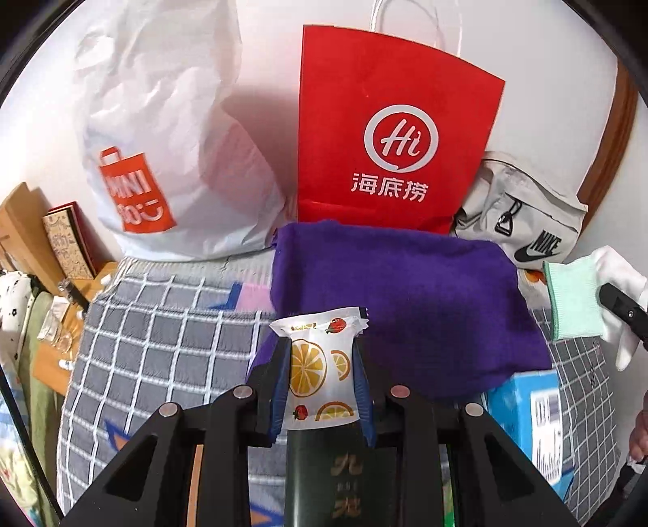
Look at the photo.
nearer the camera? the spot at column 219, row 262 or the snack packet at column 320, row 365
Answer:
The snack packet at column 320, row 365, I think.
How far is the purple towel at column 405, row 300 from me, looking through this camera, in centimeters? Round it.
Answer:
About 29 centimeters.
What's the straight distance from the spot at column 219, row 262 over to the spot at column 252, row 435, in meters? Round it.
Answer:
Just about 0.27 meters.
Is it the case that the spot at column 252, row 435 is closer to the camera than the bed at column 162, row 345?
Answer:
yes
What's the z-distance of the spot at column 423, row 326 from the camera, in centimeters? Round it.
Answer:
Estimated at 26 centimeters.
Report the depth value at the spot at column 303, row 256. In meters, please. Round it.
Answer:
The spot at column 303, row 256 sits about 0.30 meters away.
